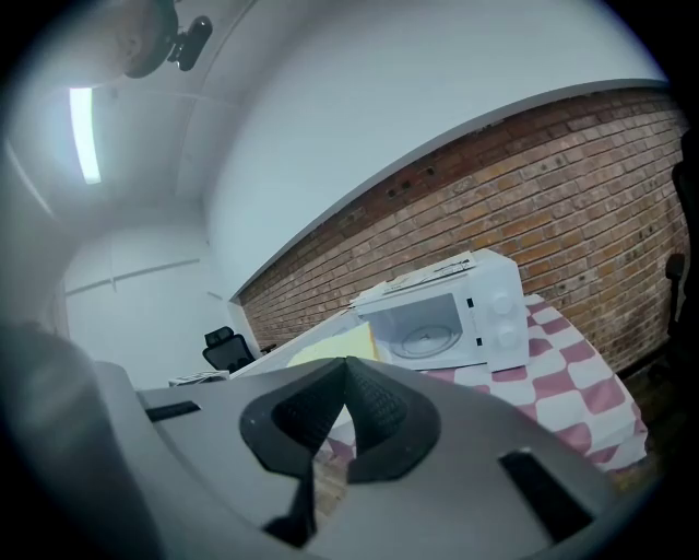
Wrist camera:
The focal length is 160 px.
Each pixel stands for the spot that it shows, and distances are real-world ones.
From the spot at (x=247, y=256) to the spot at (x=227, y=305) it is 117 cm.
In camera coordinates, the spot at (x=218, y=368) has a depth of 132 cm.
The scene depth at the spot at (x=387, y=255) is 78 cm.
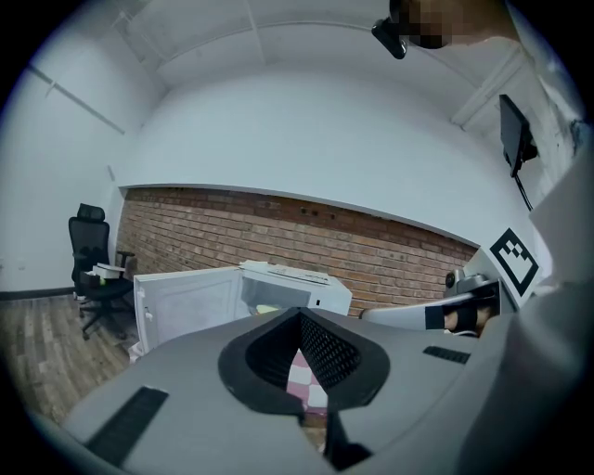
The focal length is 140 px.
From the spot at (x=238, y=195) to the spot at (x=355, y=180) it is 79 cm.
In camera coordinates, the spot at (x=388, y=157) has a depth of 73 cm.
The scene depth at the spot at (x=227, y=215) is 93 cm.
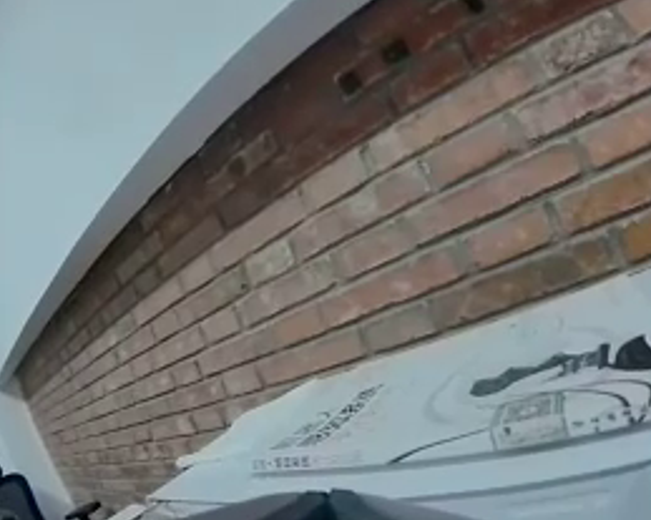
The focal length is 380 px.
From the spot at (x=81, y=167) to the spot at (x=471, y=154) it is 70 cm.
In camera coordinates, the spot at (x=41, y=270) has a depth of 88 cm.
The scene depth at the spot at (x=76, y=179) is 70 cm.
